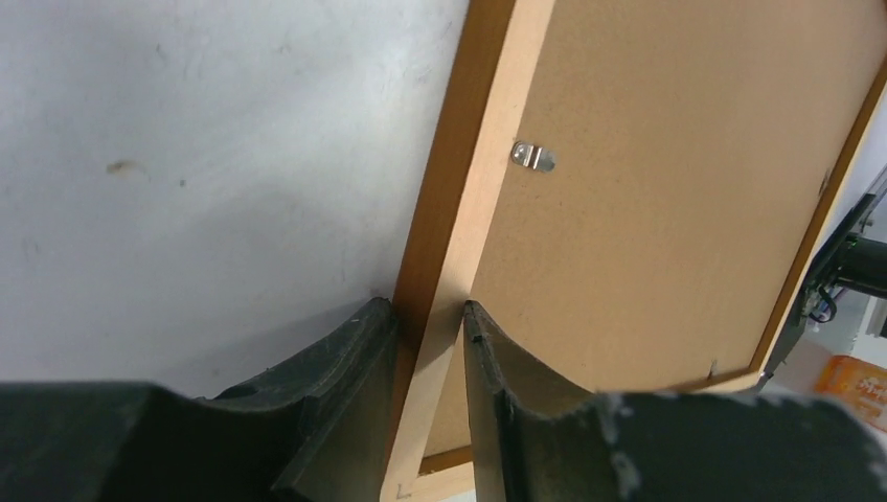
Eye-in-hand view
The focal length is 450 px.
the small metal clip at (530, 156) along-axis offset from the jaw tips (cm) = 5.2
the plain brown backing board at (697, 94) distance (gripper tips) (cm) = 17.8
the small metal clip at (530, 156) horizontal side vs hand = right
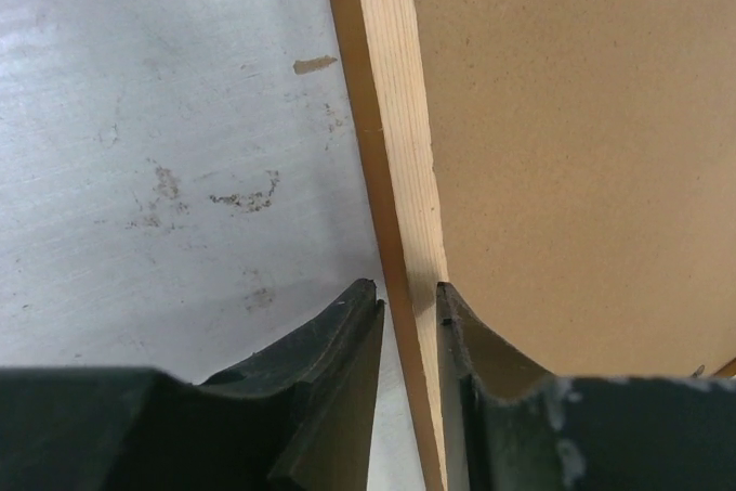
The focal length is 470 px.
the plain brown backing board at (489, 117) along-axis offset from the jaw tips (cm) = 5.1
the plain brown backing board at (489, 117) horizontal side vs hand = right
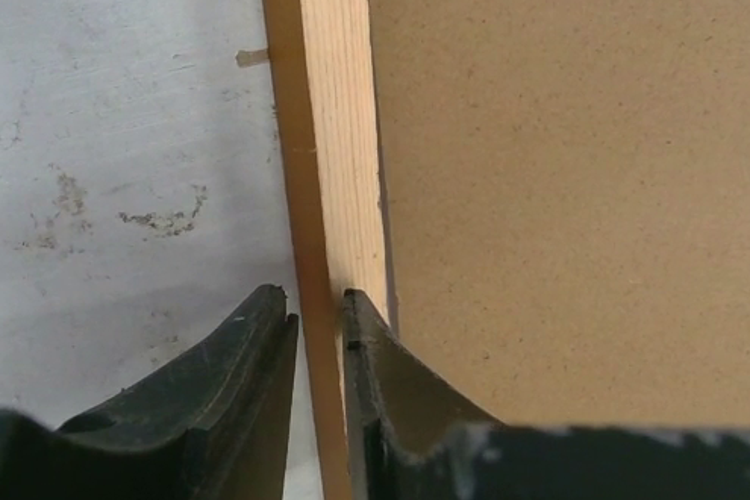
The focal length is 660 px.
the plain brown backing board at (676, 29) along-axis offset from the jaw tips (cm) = 8.4
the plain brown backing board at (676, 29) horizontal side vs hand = right
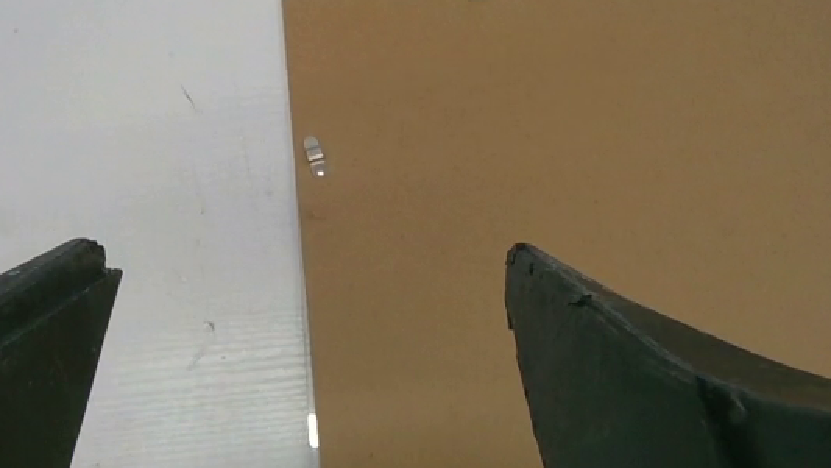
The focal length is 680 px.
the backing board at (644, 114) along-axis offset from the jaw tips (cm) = 16.2
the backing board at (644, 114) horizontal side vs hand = right
